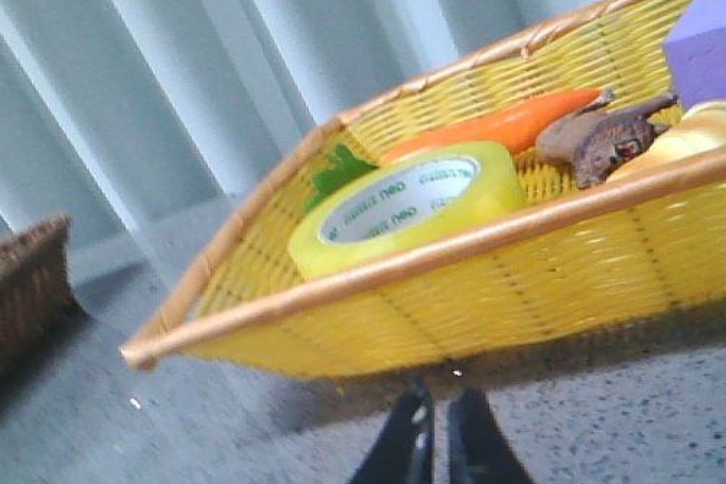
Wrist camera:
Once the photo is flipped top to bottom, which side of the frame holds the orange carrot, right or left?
right

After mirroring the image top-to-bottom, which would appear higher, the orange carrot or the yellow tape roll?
the yellow tape roll

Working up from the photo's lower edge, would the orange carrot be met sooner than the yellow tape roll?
no

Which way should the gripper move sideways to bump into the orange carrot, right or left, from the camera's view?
right

